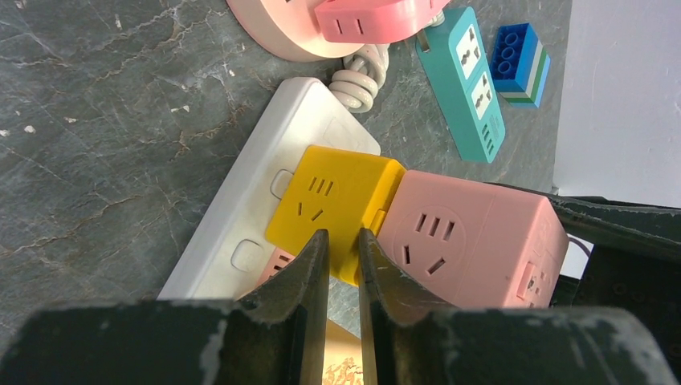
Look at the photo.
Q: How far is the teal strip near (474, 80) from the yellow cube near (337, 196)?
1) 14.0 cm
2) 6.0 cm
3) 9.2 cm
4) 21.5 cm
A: 4) 21.5 cm
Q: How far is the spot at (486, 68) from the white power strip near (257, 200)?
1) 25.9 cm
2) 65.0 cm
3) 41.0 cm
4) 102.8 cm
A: 1) 25.9 cm
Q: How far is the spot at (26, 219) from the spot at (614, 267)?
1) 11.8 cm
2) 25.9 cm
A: 2) 25.9 cm
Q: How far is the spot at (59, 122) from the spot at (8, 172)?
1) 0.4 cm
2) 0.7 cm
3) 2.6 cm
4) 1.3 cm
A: 3) 2.6 cm
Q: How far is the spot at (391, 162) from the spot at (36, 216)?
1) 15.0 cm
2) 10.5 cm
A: 1) 15.0 cm
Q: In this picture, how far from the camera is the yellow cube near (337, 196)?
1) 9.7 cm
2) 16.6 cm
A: 2) 16.6 cm
